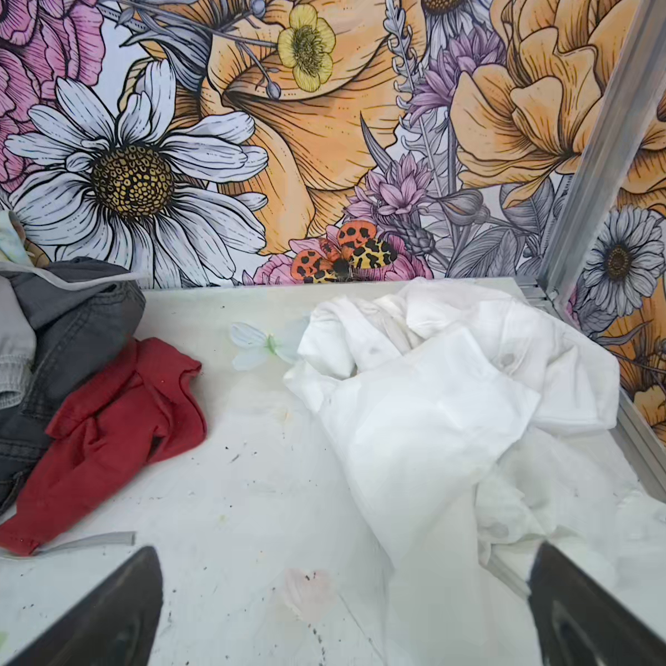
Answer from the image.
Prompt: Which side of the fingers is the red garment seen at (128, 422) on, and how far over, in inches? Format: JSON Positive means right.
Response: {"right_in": -7.4}

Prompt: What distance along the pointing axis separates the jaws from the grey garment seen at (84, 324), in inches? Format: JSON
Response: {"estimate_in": 9.9}

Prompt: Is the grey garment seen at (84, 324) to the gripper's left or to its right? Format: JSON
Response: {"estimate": "left"}

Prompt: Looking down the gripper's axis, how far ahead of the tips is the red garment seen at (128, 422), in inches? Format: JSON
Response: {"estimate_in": 8.2}

